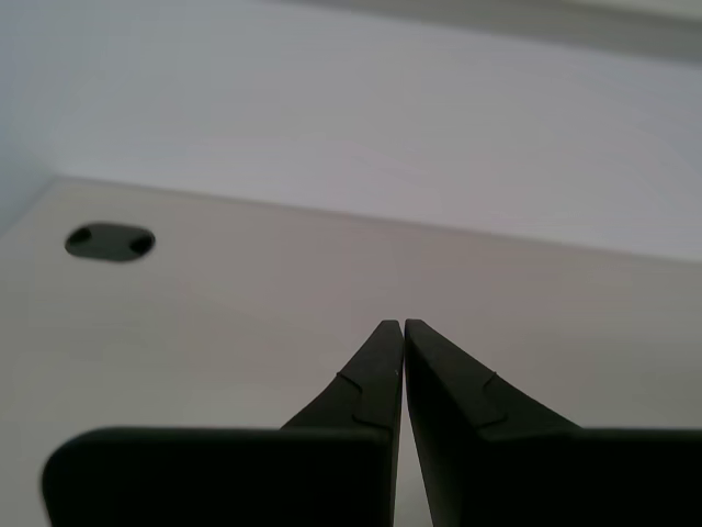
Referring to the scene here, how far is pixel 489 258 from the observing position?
21.66 inches

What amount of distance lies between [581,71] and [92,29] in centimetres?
50.7

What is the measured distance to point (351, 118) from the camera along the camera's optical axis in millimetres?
490

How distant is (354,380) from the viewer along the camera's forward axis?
0.071 meters

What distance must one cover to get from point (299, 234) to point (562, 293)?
1.085ft

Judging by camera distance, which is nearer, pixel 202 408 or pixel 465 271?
pixel 202 408

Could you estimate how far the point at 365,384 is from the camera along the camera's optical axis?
0.069 meters

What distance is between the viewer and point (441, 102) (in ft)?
1.553

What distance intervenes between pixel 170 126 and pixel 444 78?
12.70 inches

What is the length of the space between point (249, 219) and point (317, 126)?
145mm

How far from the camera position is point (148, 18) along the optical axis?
0.426 meters

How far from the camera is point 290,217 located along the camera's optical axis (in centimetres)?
55.9

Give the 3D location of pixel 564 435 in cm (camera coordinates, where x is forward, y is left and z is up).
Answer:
(3.7, -1.8, -1.5)

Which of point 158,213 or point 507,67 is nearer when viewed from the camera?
point 507,67

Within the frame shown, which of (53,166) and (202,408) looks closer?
(202,408)

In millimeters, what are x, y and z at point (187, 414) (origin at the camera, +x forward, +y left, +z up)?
(372, 151, -128)

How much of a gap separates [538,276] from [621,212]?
146 millimetres

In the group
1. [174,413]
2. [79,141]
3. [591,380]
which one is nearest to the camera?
[174,413]

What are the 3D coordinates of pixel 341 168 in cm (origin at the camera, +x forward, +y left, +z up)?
(53.8, 2.3, 12.3)

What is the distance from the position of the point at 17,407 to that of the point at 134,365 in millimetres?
92

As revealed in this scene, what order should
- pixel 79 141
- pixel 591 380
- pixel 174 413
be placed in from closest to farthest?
pixel 174 413 → pixel 591 380 → pixel 79 141

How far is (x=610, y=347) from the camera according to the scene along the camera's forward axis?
0.475 meters

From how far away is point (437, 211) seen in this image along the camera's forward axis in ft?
1.886
